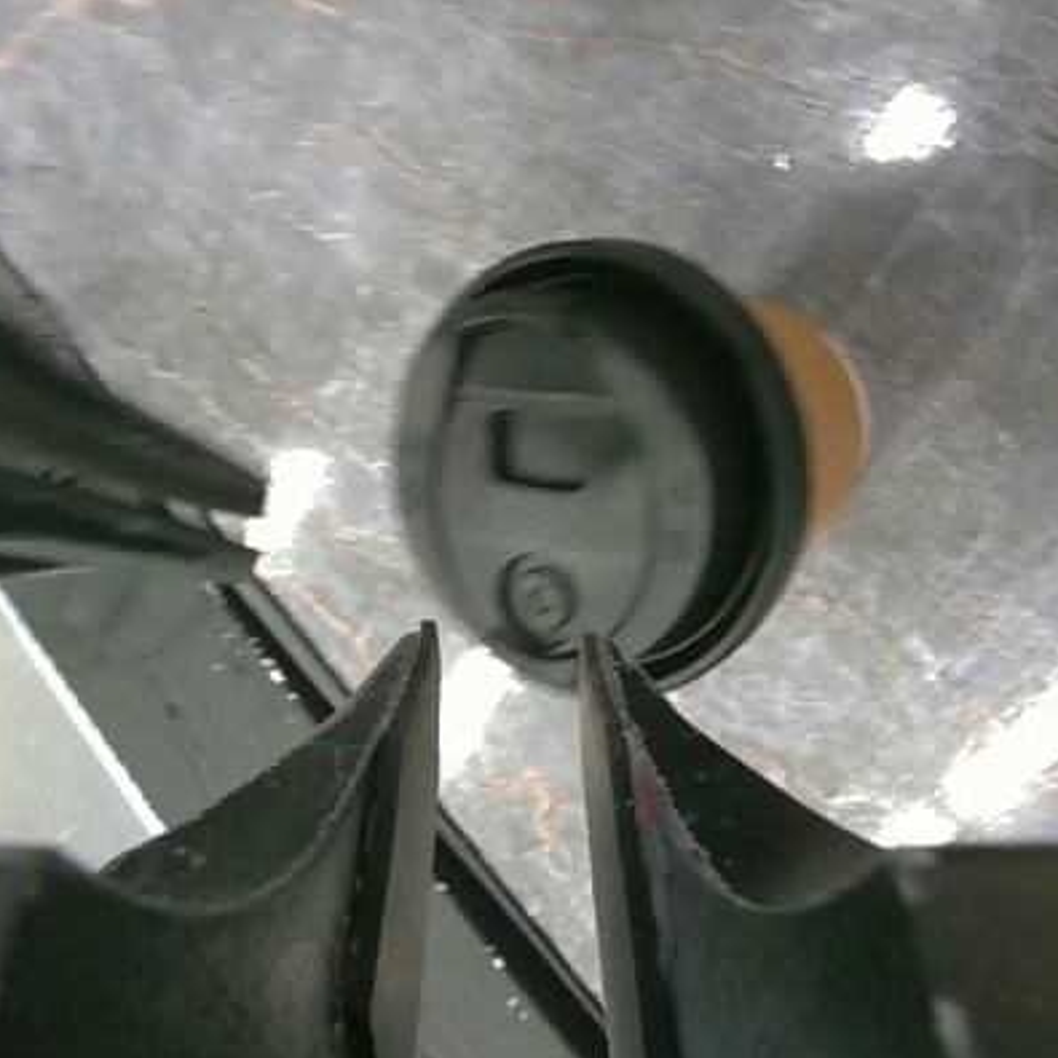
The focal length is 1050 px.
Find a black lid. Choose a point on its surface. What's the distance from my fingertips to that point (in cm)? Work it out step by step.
Where the fingertips would meet: pixel (509, 658), depth ≈ 14.9 cm
Black lid: pixel (601, 480), depth ≈ 18.3 cm
Ahead = object depth − fingertip depth = 18.3 − 14.9 = 3.4 cm
Right of the fingertips ≈ 1.6 cm
Down from the fingertips ≈ -2.6 cm
Distance = √(ahead² + right² + down²) = √(3.4² + 1.6² + (-2.6)²) = 4.6 cm
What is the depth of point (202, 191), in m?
0.38
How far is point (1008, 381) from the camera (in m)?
0.24
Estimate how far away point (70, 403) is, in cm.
13.0
